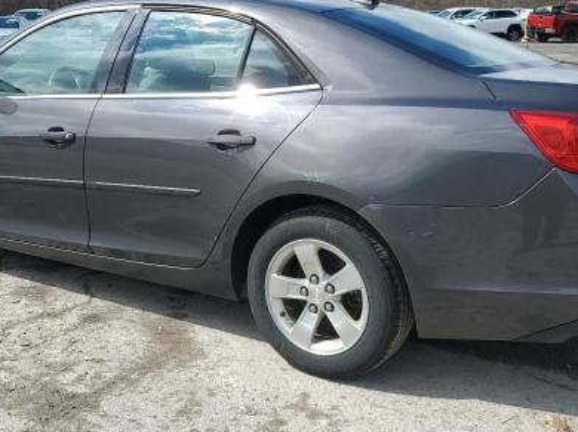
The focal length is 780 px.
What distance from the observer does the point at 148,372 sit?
11.5 ft

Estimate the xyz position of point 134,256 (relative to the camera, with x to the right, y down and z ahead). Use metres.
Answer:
(-0.77, 0.20, 3.87)

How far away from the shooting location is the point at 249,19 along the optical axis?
3592 mm

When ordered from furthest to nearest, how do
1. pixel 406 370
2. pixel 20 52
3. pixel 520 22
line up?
pixel 520 22 > pixel 20 52 > pixel 406 370

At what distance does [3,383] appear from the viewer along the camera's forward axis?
336cm

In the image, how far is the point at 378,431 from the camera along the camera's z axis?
9.89 ft

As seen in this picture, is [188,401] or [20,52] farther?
[20,52]

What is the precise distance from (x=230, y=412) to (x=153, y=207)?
3.58 ft

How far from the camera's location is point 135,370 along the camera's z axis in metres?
3.50

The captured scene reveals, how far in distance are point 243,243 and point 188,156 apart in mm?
472

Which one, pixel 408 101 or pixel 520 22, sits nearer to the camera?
pixel 408 101

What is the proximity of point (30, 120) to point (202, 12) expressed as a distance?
44.3 inches

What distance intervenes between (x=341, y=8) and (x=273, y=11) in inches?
13.9

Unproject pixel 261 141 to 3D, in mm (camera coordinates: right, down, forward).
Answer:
(-118, -321, 3345)

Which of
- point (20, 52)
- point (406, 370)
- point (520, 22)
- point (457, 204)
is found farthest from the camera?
point (520, 22)

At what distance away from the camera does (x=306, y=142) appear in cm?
323

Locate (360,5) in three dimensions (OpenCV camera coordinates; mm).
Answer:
(361, -1064, 3940)

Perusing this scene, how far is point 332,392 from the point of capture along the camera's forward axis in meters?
3.31

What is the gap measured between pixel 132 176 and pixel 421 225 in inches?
57.6

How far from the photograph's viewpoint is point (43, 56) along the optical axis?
13.9ft

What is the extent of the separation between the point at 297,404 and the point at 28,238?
1.93 metres

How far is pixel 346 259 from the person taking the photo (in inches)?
127

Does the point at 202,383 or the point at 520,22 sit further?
the point at 520,22
